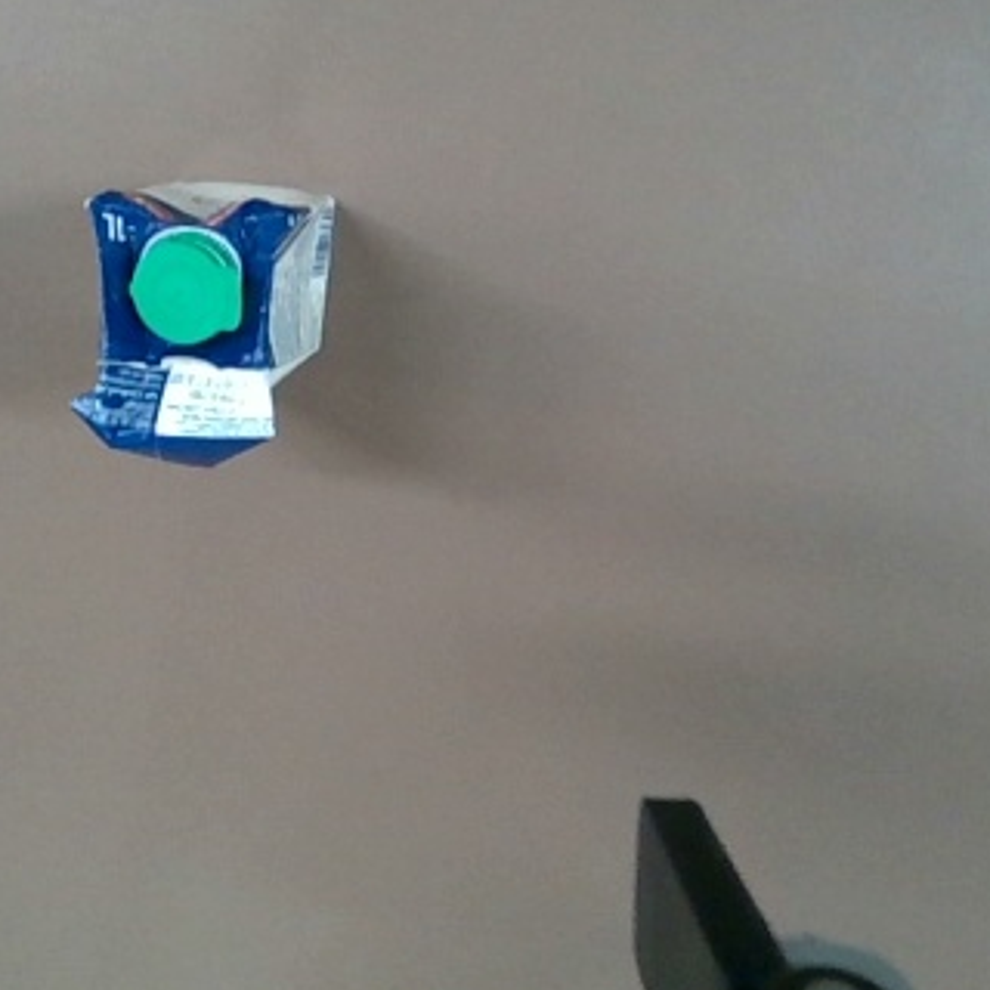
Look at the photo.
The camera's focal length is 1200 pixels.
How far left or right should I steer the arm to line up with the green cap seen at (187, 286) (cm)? left 4
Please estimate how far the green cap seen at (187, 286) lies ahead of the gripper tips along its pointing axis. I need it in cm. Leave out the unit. 19
